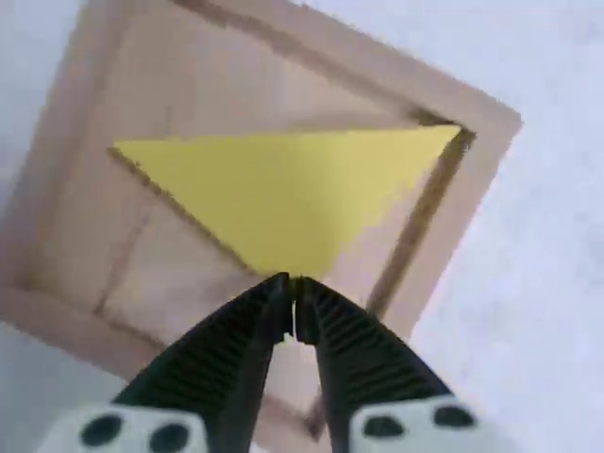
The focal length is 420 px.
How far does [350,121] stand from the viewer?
0.409 feet

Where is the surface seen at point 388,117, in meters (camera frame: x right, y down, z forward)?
(0.022, -0.032, 0.125)

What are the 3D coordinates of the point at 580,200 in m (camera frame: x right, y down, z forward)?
(0.081, -0.008, 0.128)

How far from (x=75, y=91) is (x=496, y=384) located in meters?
0.154

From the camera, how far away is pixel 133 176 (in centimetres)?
12.6

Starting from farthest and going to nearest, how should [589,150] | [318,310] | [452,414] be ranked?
1. [589,150]
2. [318,310]
3. [452,414]

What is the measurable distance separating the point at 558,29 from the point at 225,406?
131 mm

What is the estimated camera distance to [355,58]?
120 mm

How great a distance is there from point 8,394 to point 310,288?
0.111 metres

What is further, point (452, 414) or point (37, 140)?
point (37, 140)

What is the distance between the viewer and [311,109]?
0.124m

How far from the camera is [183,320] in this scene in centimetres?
13.4

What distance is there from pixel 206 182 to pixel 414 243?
2.57 inches

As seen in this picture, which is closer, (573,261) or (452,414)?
(452,414)

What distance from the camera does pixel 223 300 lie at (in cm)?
13.3

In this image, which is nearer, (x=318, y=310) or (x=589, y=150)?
(x=318, y=310)

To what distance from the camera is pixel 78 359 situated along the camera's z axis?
0.135m

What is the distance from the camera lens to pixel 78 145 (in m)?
0.124

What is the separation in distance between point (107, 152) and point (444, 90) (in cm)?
9.9

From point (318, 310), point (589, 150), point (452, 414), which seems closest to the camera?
point (452, 414)

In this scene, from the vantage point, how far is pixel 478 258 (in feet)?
0.428

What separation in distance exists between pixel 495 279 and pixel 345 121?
67 mm

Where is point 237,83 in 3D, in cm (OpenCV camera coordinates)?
(-2.1, -4.1, 12.2)
